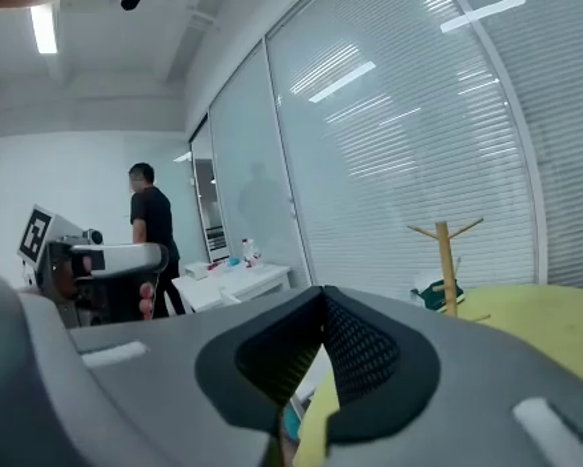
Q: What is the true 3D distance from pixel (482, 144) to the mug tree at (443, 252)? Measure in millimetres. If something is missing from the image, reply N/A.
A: 475
